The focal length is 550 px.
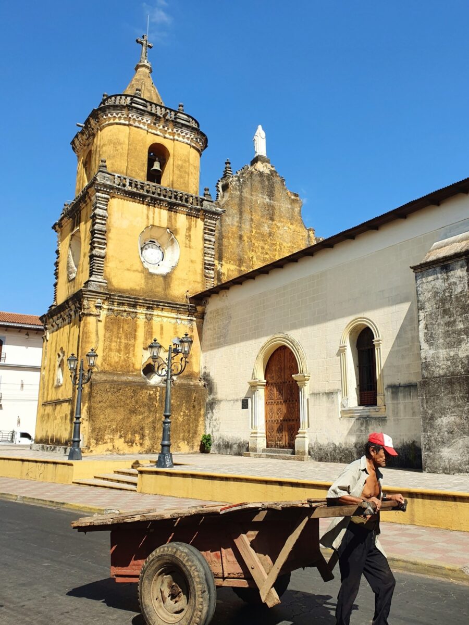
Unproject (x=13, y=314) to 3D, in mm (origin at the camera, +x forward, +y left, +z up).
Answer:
(45156, 18009, -191)

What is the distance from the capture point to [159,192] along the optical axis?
2291 centimetres

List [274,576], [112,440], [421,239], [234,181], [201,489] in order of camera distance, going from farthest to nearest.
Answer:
1. [234,181]
2. [112,440]
3. [421,239]
4. [201,489]
5. [274,576]

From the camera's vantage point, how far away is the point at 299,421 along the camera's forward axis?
18141 mm

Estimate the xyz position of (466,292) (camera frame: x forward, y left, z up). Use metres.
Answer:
(12.43, -5.19, 0.45)

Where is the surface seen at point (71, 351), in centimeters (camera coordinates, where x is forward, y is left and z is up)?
(2164, 635, -151)

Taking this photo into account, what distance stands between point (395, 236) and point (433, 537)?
965cm

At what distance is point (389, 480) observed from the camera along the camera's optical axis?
1066 centimetres

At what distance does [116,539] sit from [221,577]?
106cm

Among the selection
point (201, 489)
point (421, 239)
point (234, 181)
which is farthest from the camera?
point (234, 181)

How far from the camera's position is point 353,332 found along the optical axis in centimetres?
1630

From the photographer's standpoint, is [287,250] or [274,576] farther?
[287,250]

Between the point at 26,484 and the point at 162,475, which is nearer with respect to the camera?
the point at 162,475

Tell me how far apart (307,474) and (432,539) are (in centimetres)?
521

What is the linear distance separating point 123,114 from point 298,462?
1559 centimetres

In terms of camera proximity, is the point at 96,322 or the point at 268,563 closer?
the point at 268,563

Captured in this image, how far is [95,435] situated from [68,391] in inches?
110

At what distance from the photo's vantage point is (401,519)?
8.48 metres

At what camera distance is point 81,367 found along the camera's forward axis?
672 inches

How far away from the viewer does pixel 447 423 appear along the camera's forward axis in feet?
39.7

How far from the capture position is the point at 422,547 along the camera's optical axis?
6.76m

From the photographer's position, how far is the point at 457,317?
40.9 feet

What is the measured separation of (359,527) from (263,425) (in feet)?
51.5
